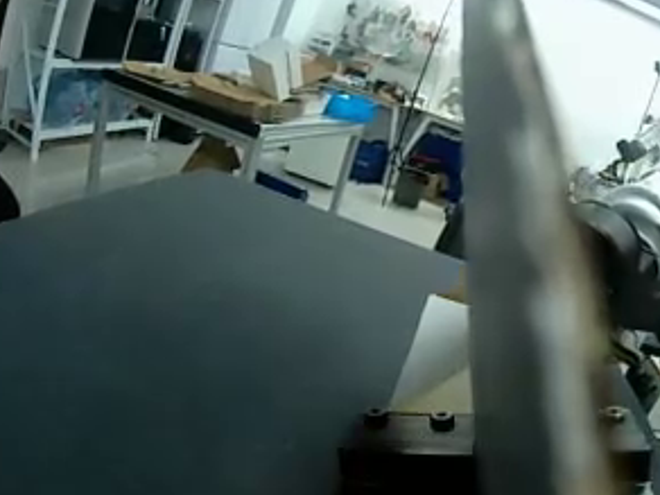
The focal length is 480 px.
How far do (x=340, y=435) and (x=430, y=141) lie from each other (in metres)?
4.036

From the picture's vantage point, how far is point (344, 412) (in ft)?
1.160

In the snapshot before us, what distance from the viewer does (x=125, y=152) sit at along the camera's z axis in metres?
3.063

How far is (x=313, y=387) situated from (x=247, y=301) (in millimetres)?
129

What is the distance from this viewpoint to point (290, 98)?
158.1cm

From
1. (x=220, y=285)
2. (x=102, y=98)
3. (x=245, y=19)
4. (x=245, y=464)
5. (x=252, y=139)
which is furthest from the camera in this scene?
(x=245, y=19)

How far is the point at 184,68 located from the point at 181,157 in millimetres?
765

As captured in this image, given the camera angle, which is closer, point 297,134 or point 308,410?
point 308,410

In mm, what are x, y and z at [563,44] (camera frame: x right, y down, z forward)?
(2212, -2029, 3968)

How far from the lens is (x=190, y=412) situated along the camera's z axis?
0.314 meters

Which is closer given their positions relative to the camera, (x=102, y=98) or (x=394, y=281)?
(x=394, y=281)

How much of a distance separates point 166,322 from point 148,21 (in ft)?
10.432

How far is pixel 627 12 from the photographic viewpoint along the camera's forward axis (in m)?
3.681

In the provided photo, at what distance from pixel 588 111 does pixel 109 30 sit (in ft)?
13.919

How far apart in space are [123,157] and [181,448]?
3.072 meters

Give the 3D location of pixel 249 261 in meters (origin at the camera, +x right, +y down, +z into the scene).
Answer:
(-0.094, 0.016, 0.549)

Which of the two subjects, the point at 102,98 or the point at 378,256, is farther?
the point at 102,98

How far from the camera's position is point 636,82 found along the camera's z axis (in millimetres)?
3816

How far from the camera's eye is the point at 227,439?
0.299 meters

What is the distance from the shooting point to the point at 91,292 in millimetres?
401

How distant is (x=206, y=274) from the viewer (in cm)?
49.4

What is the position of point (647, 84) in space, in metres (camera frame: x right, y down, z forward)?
(3.099, -1.647, 3.784)

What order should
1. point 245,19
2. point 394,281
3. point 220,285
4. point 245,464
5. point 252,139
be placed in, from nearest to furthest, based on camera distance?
point 245,464 < point 220,285 < point 394,281 < point 252,139 < point 245,19
